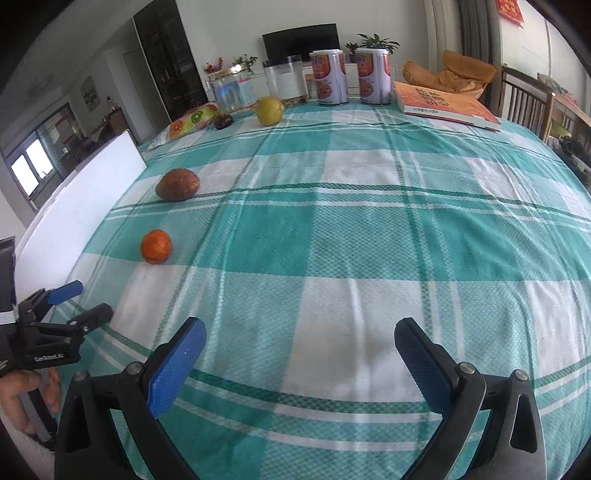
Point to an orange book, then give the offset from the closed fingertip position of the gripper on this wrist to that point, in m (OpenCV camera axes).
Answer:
(443,105), offset (0.257, -0.301, 0.150)

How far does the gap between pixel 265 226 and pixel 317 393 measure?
0.134 metres

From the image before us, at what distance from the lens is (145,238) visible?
17.2 cm

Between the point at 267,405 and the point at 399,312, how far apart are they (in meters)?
0.091

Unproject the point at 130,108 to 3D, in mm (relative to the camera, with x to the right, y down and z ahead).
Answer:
(-3006, -2609, 2590)

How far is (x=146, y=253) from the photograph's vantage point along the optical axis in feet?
0.556

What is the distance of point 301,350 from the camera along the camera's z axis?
0.389 feet

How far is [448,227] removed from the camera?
0.496 feet

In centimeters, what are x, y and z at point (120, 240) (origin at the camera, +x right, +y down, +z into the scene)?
(-22.9, -1.7, 22.7)

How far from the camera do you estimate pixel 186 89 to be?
2.253 m

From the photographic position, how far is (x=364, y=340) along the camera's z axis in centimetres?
11.5

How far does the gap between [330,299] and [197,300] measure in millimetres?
94

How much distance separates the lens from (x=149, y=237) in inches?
6.76

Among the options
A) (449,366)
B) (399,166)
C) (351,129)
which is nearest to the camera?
(449,366)

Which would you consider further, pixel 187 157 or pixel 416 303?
pixel 187 157

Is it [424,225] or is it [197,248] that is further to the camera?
[197,248]

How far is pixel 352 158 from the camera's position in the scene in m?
0.230

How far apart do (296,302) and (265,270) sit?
3.5 centimetres
